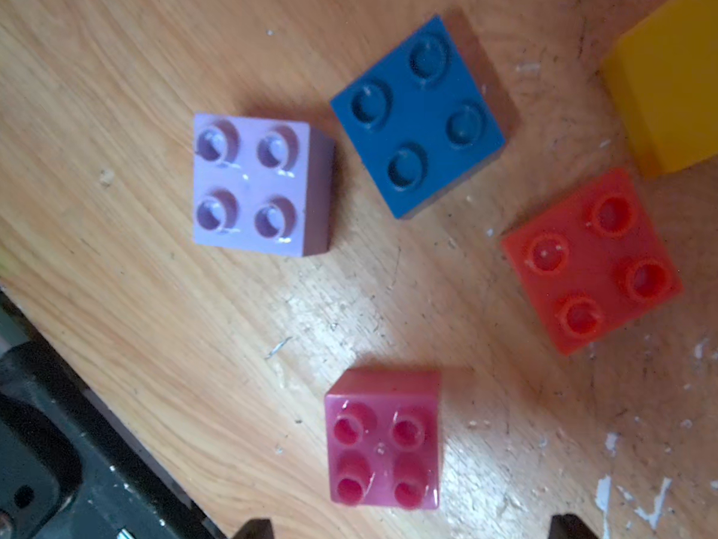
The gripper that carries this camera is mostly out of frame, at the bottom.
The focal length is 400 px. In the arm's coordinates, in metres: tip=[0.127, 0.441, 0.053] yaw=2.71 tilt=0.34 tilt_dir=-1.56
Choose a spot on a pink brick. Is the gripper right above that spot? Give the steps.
Pink brick: at (382, 439)
Spot straight below the gripper: (421, 499)
Gap right in the picture ≈ -0.011 m
Gap up in the picture ≈ 0.015 m
Picture right, in the arm's axes = (cos(yaw), sin(yaw)) = (cos(2.71), sin(2.71)) = (-0.908, 0.418)
Picture up, in the arm's axes = (-sin(yaw), cos(yaw)) = (-0.418, -0.908)
Move = gap right × picture right + gap up × picture up = -0.011 × (-0.908, 0.418) + 0.015 × (-0.418, -0.908) = (0.004, -0.018) m
Goal = tip + move = (0.127, 0.441) + (0.004, -0.018) = (0.131, 0.423) m
Distance to move = √(0.004² + (-0.018)²) = 0.018 m
Lined up (within 0.02 m)? 0.018 < 0.02, so yes
